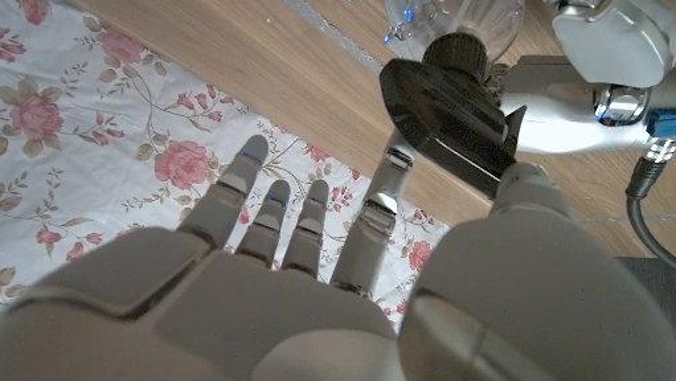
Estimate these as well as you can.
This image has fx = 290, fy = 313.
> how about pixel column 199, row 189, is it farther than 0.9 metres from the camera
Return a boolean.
false
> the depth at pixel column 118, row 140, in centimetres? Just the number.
44.5
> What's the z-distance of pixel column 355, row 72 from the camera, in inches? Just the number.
15.7
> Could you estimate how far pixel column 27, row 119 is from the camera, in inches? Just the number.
15.5
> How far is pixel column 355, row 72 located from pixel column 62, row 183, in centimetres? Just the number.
43.6
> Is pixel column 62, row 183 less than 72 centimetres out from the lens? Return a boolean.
true
